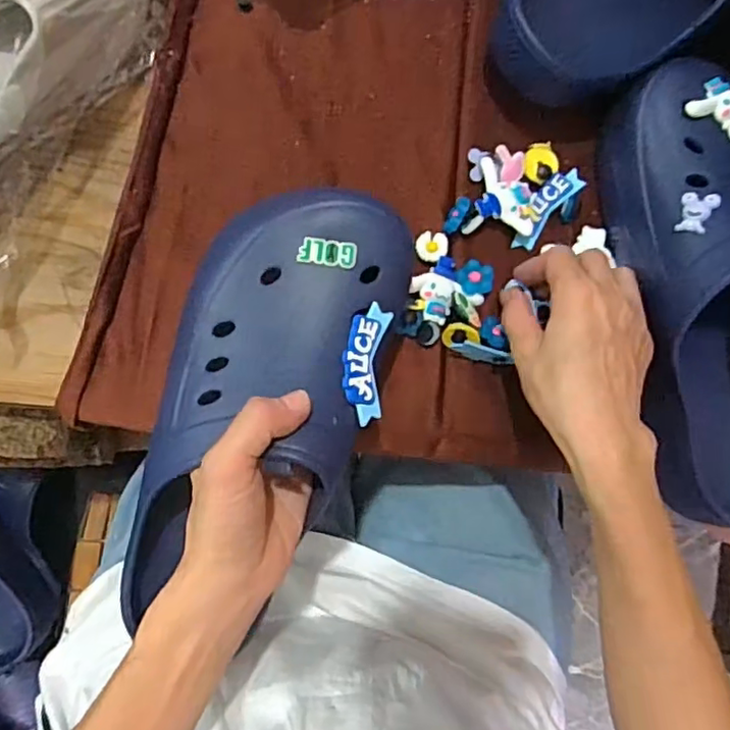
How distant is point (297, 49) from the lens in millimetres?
430

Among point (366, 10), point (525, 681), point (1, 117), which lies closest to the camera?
point (1, 117)

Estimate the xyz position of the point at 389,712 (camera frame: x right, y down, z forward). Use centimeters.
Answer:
(1.6, 22.2, 40.5)

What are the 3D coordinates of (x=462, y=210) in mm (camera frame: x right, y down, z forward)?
(63, -100, 408)

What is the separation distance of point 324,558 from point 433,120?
0.332 m

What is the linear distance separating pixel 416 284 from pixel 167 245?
161mm

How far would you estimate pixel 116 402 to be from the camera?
1.288 feet

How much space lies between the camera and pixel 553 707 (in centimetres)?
49.7

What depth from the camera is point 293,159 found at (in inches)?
16.54

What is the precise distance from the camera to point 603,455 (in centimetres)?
32.9

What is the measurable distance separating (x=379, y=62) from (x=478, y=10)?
0.084 meters

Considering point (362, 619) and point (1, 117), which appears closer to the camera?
point (1, 117)

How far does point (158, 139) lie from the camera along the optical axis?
410mm

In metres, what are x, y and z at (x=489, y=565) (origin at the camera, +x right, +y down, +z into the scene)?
(0.098, 0.157, 0.496)

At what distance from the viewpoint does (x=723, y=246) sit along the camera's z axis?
0.356 meters

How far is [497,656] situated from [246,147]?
40.9 centimetres

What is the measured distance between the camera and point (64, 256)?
0.396 m

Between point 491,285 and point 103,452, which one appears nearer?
point 491,285

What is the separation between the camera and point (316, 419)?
0.316 meters

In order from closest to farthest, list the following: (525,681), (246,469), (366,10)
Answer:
(246,469), (366,10), (525,681)

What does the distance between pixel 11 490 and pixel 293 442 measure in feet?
1.398

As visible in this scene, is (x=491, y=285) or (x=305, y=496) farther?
(x=491, y=285)

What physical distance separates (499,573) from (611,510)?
7.47 inches
